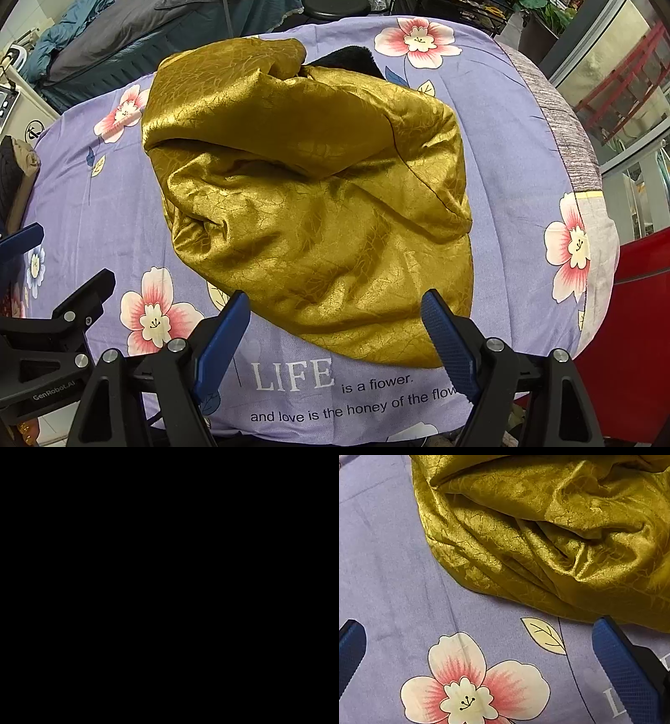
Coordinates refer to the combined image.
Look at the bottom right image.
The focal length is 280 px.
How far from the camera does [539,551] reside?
0.676 ft

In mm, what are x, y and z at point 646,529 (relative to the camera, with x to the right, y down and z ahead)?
(94, -36, 168)

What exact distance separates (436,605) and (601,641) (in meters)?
0.25

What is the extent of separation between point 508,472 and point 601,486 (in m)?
0.07

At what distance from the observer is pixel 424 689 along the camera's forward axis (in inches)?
12.34

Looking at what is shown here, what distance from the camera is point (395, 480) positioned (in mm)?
359

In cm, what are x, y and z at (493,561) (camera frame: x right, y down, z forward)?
(-1.0, -2.6, 26.6)

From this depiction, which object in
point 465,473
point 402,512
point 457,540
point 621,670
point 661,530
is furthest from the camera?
point 402,512

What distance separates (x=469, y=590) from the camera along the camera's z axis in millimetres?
330

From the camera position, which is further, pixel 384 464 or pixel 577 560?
pixel 384 464

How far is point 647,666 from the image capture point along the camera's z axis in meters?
0.08

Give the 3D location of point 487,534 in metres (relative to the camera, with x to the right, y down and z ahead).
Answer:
(-0.014, -0.046, 0.239)

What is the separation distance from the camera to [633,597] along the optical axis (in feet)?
0.62

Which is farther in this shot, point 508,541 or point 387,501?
point 387,501

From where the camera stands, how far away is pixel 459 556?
0.966 feet

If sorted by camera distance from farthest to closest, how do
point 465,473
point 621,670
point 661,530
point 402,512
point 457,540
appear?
point 402,512, point 457,540, point 465,473, point 661,530, point 621,670

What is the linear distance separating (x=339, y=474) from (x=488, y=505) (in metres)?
0.31

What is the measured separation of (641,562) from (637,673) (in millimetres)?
110

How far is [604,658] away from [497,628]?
216mm

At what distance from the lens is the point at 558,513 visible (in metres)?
0.17

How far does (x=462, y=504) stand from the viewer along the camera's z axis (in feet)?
0.82

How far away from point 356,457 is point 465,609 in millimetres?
293

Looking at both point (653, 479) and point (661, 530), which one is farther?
point (653, 479)
